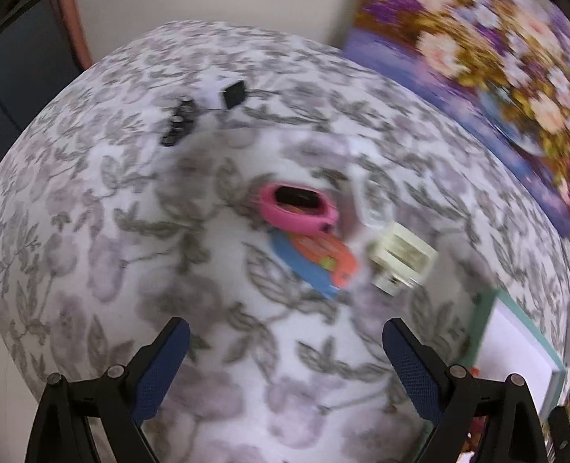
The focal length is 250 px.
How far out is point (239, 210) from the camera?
0.691 feet

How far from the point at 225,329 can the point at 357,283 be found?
112 mm

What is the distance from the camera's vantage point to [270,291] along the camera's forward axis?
186mm

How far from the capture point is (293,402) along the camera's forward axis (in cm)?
15.3

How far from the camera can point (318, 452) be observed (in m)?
0.135

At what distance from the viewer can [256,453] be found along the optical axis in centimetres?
13.2

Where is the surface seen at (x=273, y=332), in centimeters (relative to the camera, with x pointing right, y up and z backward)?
(-0.8, -7.6, -17.4)

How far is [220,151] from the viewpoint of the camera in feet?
0.769

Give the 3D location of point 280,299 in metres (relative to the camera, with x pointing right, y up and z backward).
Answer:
(-0.004, -0.052, -0.184)

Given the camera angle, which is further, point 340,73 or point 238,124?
point 340,73

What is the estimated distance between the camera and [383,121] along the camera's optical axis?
0.910 feet

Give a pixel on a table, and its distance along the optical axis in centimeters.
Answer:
[86, 257], 18.0 centimeters

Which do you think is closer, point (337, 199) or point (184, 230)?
point (184, 230)

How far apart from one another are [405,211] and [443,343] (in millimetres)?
135

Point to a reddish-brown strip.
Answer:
(72, 22)

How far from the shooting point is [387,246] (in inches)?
7.20

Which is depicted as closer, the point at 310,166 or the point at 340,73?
the point at 310,166

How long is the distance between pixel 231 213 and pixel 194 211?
3.4 cm

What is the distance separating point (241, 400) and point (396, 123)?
1.152 feet
